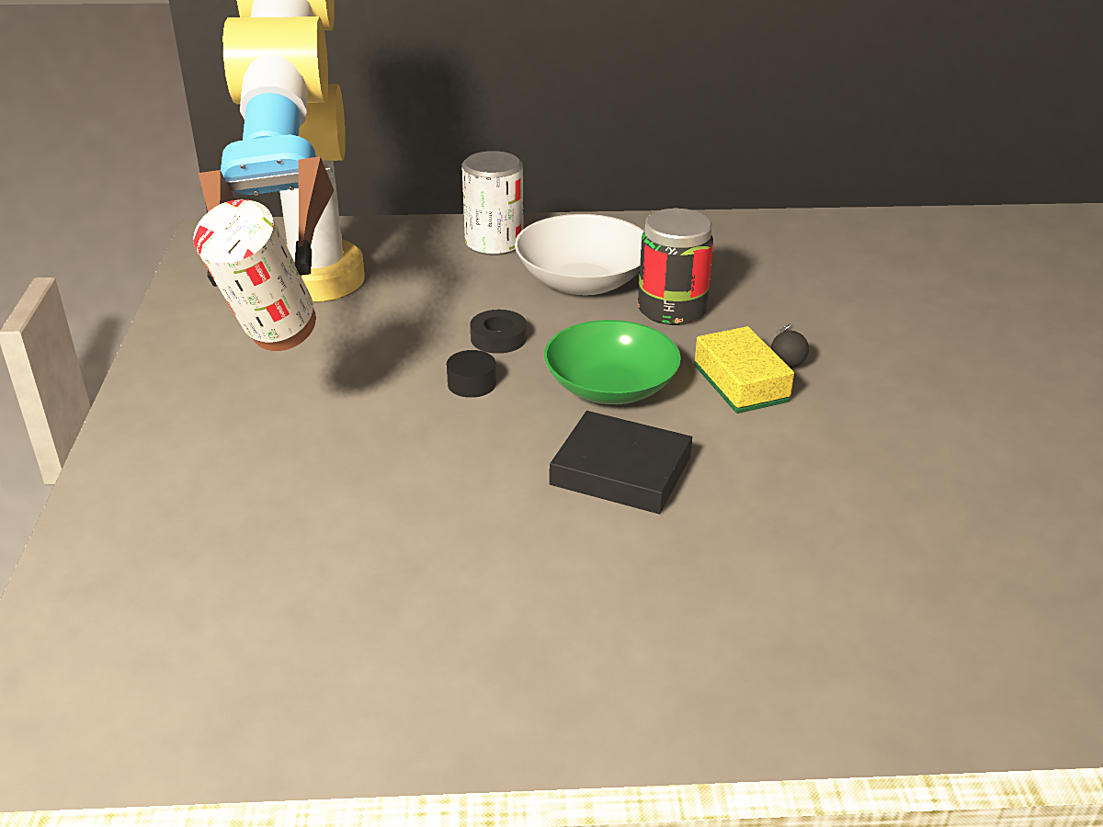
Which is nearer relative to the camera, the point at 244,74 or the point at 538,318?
the point at 244,74

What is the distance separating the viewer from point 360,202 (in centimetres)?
170.6

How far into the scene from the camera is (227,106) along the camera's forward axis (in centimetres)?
161.2

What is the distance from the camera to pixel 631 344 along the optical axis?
123.3cm

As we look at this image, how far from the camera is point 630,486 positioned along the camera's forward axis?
1028 millimetres

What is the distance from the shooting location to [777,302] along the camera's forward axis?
134.6 cm

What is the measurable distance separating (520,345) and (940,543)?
0.489 metres

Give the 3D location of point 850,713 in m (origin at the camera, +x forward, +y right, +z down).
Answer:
(0.850, 0.220, 0.221)

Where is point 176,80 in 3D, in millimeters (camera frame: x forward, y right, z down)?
(4518, -1467, -1305)

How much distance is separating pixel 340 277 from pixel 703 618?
63.1cm

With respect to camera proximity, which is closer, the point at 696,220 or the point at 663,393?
the point at 663,393

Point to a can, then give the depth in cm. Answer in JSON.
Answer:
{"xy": [493, 201], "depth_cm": 139.2}

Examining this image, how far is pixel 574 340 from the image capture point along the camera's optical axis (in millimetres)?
1226

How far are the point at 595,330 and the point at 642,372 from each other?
70 millimetres

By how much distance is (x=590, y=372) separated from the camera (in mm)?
1214

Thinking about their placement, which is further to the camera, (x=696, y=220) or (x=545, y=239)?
(x=545, y=239)

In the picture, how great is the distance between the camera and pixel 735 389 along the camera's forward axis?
1150 mm

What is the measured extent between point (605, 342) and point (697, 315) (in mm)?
127
